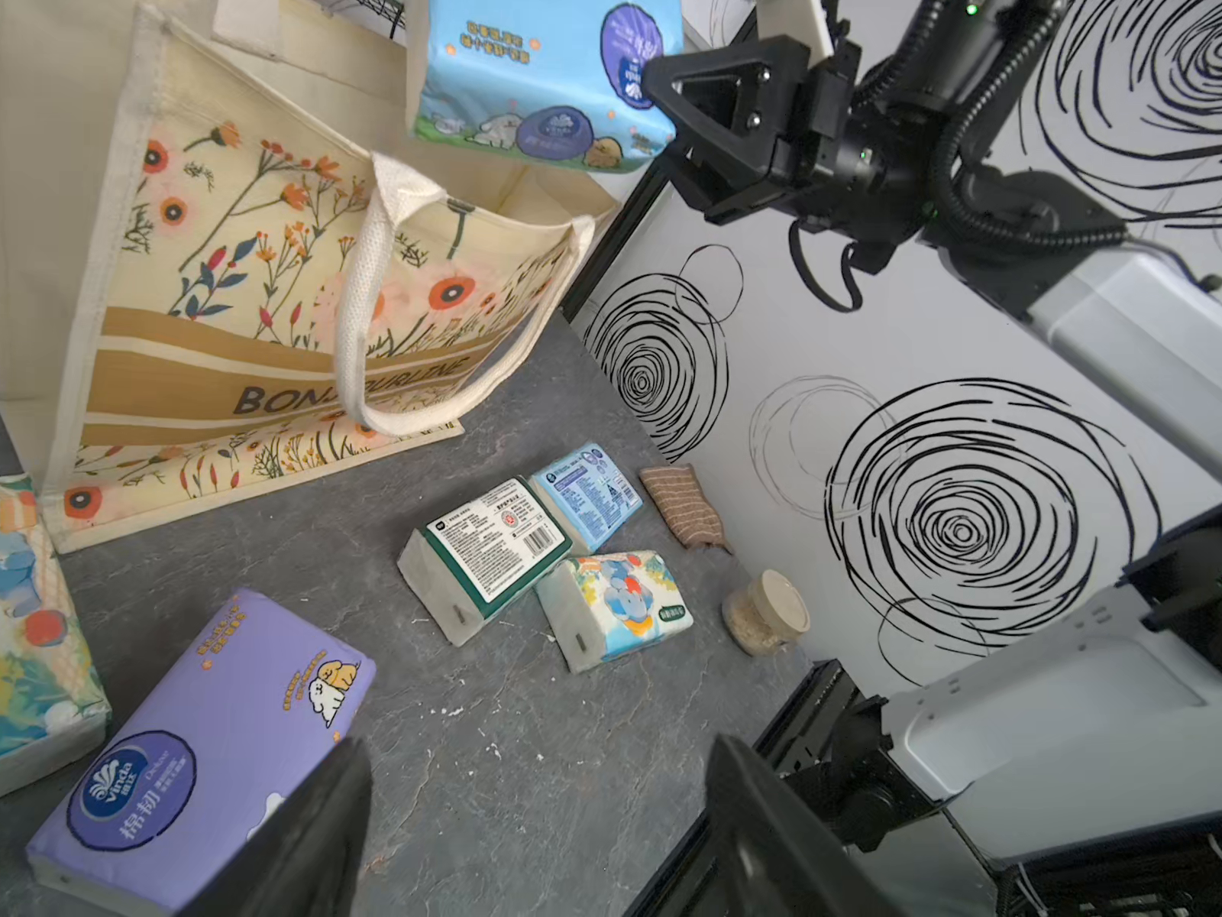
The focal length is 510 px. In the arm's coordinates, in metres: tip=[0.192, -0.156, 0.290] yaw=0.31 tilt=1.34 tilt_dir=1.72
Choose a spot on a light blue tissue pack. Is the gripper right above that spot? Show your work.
Light blue tissue pack: at (525, 74)
Spot straight below the gripper: below the image
Offset right in the image: about -0.039 m
Offset up in the image: about 0.265 m
Image right, in the arm's axes = (cos(yaw), sin(yaw)) = (cos(0.31), sin(0.31)) = (0.952, 0.305)
Image up, in the arm's axes = (-sin(yaw), cos(yaw)) = (-0.305, 0.952)
Move = offset right * image right + offset up * image up = -0.039 * (0.952, 0.305) + 0.265 * (-0.305, 0.952) = (-0.118, 0.240) m
Target = tip + move = (0.192, -0.156) + (-0.118, 0.240) = (0.074, 0.084) m
Length of the move = sqrt((-0.118)^2 + 0.240^2) = 0.267 m
Lined up (within 0.02 m)? 0.267 >= 0.02, so no
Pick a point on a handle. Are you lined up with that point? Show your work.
Handle: at (402, 189)
Spot straight below the gripper: below the image
Offset right in the image: about -0.068 m
Offset up in the image: about 0.213 m
Image right, in the arm's axes = (cos(yaw), sin(yaw)) = (cos(0.31), sin(0.31)) = (0.952, 0.305)
Image up, in the arm's axes = (-sin(yaw), cos(yaw)) = (-0.305, 0.952)
Move = offset right * image right + offset up * image up = -0.068 * (0.952, 0.305) + 0.213 * (-0.305, 0.952) = (-0.130, 0.182) m
Target = tip + move = (0.192, -0.156) + (-0.130, 0.182) = (0.062, 0.026) m
Length of the move = sqrt((-0.130)^2 + 0.182^2) = 0.224 m
Lined up (within 0.02 m)? 0.224 >= 0.02, so no
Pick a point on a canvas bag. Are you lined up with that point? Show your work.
Canvas bag: at (290, 300)
Spot straight below the gripper: below the image
Offset right in the image: about -0.100 m
Offset up in the image: about 0.223 m
Image right, in the arm's axes = (cos(yaw), sin(yaw)) = (cos(0.31), sin(0.31)) = (0.952, 0.305)
Image up, in the arm's axes = (-sin(yaw), cos(yaw)) = (-0.305, 0.952)
Move = offset right * image right + offset up * image up = -0.100 * (0.952, 0.305) + 0.223 * (-0.305, 0.952) = (-0.163, 0.182) m
Target = tip + move = (0.192, -0.156) + (-0.163, 0.182) = (0.029, 0.026) m
Length of the move = sqrt((-0.163)^2 + 0.182^2) = 0.244 m
Lined up (within 0.02 m)? 0.244 >= 0.02, so no
